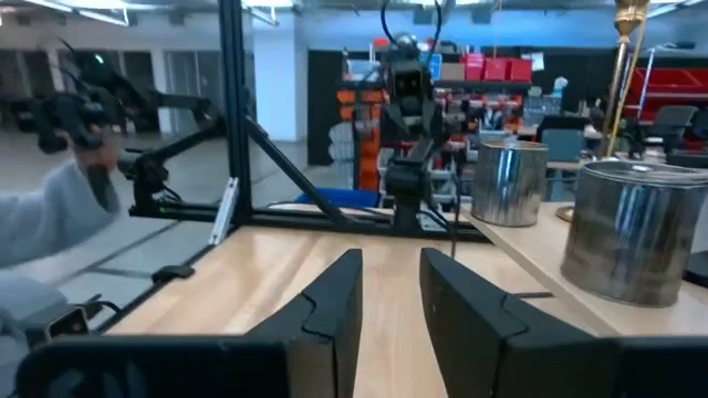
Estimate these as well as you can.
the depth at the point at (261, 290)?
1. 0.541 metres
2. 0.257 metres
1. 0.541 metres
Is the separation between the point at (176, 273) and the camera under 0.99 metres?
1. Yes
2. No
1. Yes
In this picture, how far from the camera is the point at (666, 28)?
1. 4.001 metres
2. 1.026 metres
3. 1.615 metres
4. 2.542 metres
1. 4.001 metres
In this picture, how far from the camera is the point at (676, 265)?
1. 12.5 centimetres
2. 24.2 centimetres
2. 24.2 centimetres
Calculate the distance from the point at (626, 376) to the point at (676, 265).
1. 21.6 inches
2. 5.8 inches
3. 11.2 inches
3. 11.2 inches
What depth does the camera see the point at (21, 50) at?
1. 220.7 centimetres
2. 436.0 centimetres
2. 436.0 centimetres
